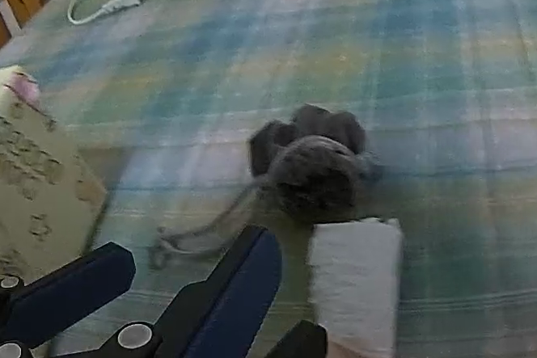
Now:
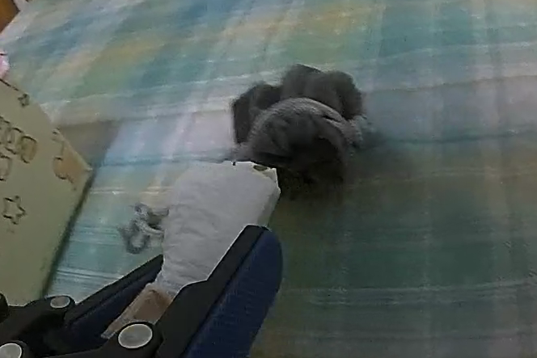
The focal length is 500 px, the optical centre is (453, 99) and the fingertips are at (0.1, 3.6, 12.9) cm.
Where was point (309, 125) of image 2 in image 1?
[325, 159]
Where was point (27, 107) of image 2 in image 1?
[54, 132]
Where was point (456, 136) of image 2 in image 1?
[450, 170]
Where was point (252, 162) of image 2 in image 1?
[272, 191]
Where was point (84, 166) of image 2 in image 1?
[101, 190]
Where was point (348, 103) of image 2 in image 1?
[355, 140]
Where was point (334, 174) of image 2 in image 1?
[346, 201]
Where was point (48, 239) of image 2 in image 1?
[69, 255]
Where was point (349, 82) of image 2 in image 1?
[355, 122]
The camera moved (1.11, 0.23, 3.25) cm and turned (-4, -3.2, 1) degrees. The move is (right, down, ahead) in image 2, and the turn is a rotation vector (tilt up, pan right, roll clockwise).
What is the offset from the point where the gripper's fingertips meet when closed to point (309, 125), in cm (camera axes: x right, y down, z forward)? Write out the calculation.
Same point in image 1: (325, 159)
Lens distortion: small
Without the rotation = (325, 159) rotated by (4, 3.2, -1) degrees = (356, 125)
Parallax in x = 356 - 309 = 47 px
Pixels from centre = 356 - 453 = -97 px
Depth = (focal length · move right - pixels from centre · move ahead) / parallax = (500 · 1.11 - (-97) · 3.25) / 47 = (555 - (-315.25)) / 47 = 870.25 / 47 = 18.5 cm
Right of the camera ≈ -5.5 cm
Down from the camera ≈ 1.0 cm
Offset = (right, down, depth) - fingertips = (-5.5, 1.0, 18.5) - (0.1, 3.6, 12.9) = (-5.6, -2.6, 5.6) cm
If I closed now, would that point be between the fingertips? no
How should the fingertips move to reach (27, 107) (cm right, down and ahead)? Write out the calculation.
Same point in image 1: (54, 132)
Lens distortion: too large to triangulate
Depth ≈ 17.4 cm
Right of the camera ≈ -20.4 cm
Down from the camera ≈ 0.4 cm
Offset = (right, down, depth) - fingertips = (-20.4, 0.4, 17.4) - (0.1, 3.6, 12.9) = (-20.5, -3.2, 4.5) cm
If I closed now, would that point be between the fingertips? no
